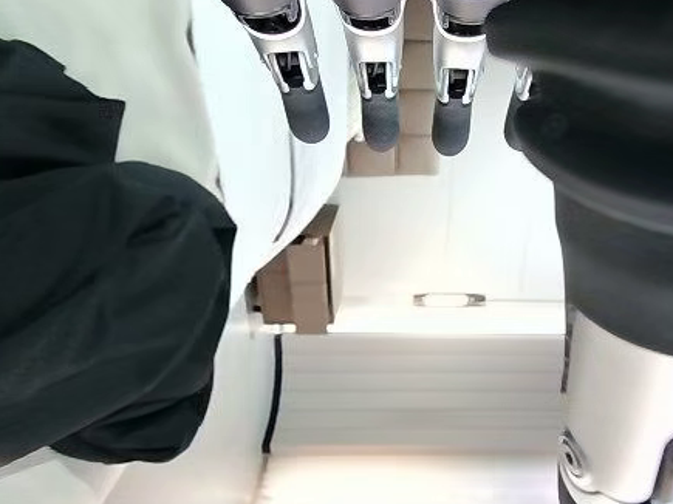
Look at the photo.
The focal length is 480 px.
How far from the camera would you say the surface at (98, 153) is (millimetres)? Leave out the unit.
350
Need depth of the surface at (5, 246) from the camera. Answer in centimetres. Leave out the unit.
25.6
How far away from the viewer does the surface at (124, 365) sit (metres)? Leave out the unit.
0.330
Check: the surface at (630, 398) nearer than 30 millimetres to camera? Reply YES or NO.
NO
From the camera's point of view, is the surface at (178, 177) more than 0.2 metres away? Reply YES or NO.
YES
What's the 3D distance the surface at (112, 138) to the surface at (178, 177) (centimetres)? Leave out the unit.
5.2
